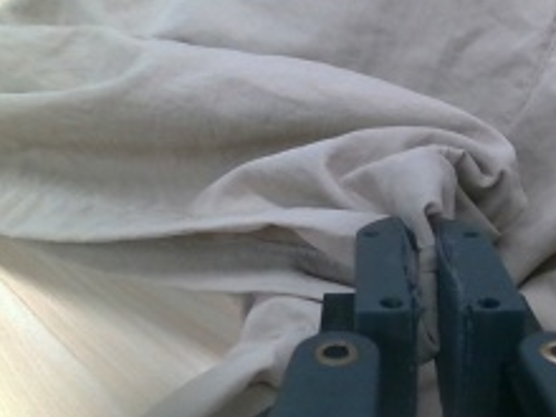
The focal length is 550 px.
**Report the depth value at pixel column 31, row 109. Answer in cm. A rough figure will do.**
20

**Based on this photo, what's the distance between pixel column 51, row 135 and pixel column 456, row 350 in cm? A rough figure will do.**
17

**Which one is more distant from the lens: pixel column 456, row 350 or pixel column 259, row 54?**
pixel column 259, row 54

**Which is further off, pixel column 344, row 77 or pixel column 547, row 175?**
pixel column 344, row 77

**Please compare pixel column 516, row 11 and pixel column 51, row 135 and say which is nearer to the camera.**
pixel column 516, row 11

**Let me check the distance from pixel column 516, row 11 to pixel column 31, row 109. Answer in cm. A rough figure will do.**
16

